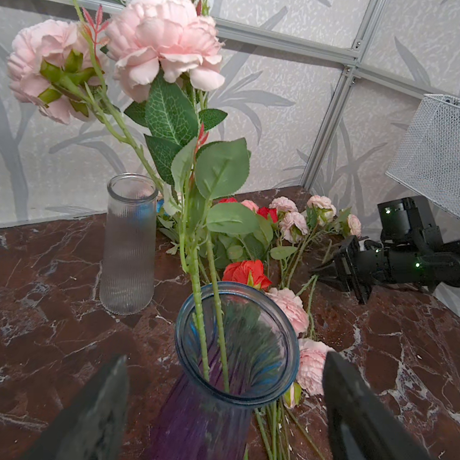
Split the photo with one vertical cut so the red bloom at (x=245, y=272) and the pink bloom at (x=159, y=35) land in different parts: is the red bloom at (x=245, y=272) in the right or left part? right
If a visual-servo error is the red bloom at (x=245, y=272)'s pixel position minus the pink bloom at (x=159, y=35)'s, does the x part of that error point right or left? right
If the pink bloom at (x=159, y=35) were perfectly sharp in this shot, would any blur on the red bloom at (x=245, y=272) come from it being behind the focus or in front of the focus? behind the focus
